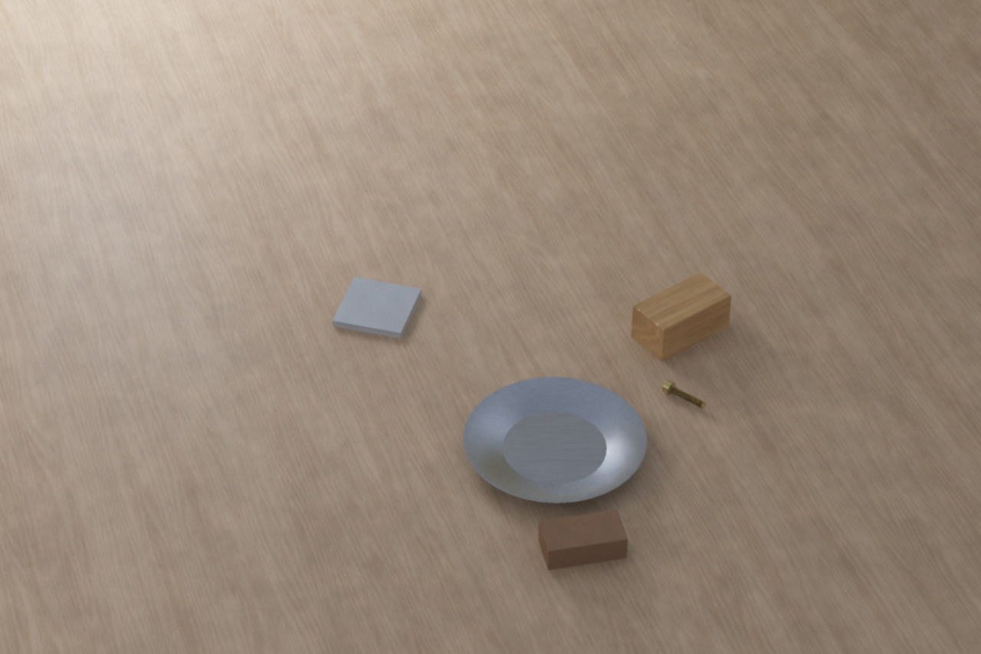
Give the depth of the bolt near (683, 394) relative to the camera. Answer: 2.65 meters
How far is the surface at (523, 465) from where the picture was taken? Answer: 2.58 meters
what is distance of the surface at (365, 315) to the camera Answer: 2.76 meters
How far into the scene is the tile near (377, 308), counting from the camera? Answer: 2.76 meters
Please tell me the depth of the surface at (113, 243) as seen from the camera. Answer: 2.87 meters
I'd like to know the distance between the surface at (32, 578) and the bolt near (683, 394). Answer: 0.72 meters
In this picture, how far from the camera is the box near (582, 539)? Answer: 2.46 meters
